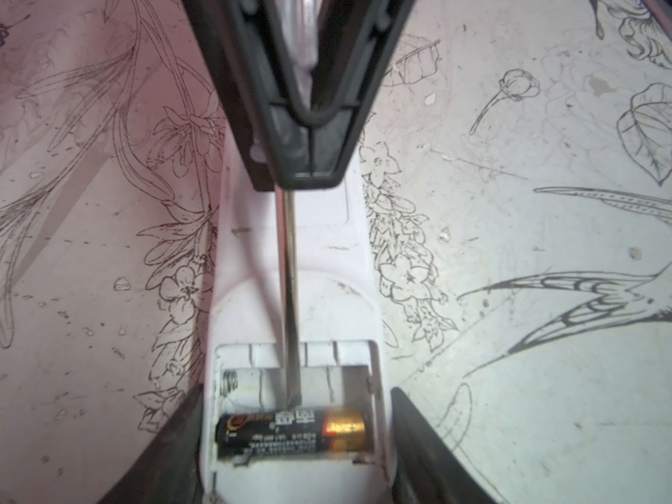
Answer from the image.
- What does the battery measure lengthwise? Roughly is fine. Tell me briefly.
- Approximately 0.04 metres.
